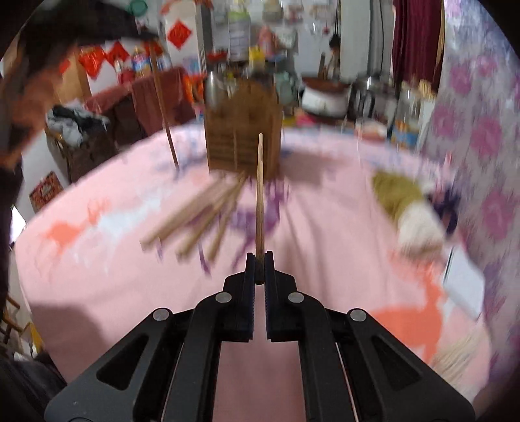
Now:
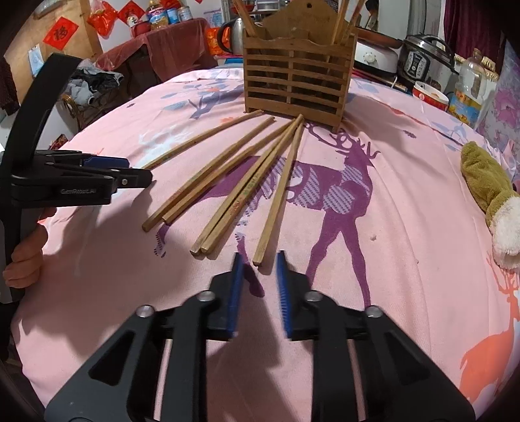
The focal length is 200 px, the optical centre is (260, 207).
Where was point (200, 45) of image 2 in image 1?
[179, 92]
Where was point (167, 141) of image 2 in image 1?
[156, 192]
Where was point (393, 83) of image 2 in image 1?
[344, 122]
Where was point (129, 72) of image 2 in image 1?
[114, 118]
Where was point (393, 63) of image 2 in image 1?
[342, 105]
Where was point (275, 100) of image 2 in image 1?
[228, 161]
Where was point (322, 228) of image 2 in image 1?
[243, 241]
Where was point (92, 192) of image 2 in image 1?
moved
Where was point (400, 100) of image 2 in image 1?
[337, 143]
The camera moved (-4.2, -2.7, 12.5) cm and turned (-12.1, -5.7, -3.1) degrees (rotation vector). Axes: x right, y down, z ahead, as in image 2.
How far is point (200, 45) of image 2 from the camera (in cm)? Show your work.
In image 1: (179, 92)
Lens distortion: too large to triangulate
Depth by eye ~ 144.3 cm
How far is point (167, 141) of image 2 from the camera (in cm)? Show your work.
In image 1: (156, 192)
Lens distortion: too large to triangulate
Depth by eye ~ 23.0 cm
